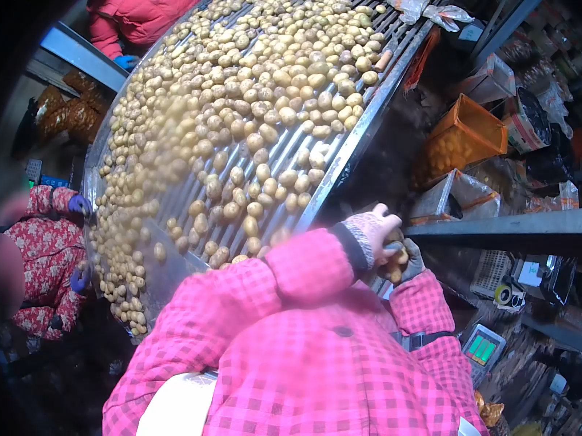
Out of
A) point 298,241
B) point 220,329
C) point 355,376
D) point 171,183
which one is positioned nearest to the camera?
point 355,376

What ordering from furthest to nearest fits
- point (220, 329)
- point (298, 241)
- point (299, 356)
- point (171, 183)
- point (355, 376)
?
point (171, 183), point (298, 241), point (220, 329), point (299, 356), point (355, 376)

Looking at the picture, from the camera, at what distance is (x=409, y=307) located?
1.178ft

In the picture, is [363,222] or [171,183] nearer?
[363,222]

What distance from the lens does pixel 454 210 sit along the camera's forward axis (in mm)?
920

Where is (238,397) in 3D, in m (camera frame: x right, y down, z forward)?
(-0.040, 0.117, 0.112)

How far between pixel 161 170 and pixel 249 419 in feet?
2.170

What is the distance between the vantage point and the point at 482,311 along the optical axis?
1083 millimetres

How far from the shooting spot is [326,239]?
0.315 m

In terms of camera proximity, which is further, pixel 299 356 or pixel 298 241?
pixel 298 241

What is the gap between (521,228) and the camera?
0.270m

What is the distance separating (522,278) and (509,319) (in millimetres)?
714

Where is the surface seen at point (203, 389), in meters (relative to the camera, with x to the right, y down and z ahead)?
(-0.081, 0.142, 0.140)

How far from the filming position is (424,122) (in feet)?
4.150

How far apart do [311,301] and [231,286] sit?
0.116m

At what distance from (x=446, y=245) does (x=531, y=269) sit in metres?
0.653

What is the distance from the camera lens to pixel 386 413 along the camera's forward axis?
0.335ft

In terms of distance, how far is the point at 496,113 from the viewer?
855 mm

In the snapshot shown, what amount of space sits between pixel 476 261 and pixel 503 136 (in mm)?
914

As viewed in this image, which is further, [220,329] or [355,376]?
[220,329]

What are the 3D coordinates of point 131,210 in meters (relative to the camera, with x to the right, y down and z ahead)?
(-0.517, -0.040, 0.590)

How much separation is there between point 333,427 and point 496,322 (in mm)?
1895

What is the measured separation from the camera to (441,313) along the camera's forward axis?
1.061 ft
